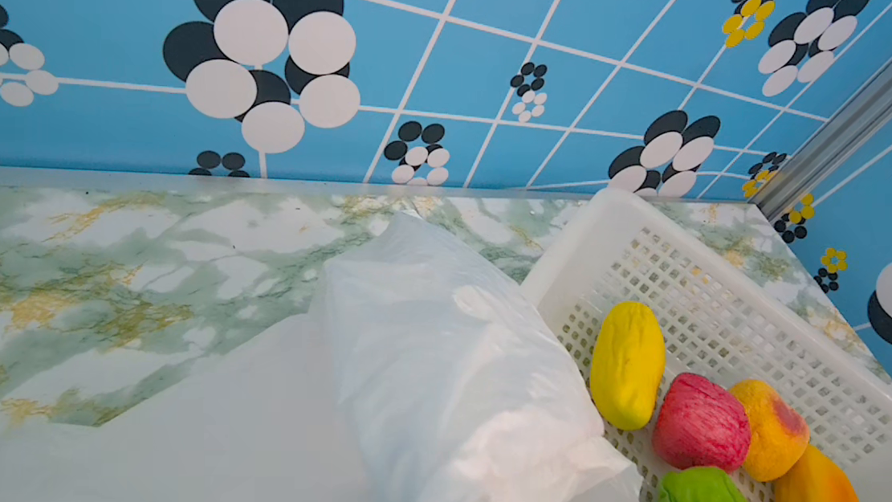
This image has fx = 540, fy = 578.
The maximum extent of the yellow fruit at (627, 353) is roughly 0.102 m.
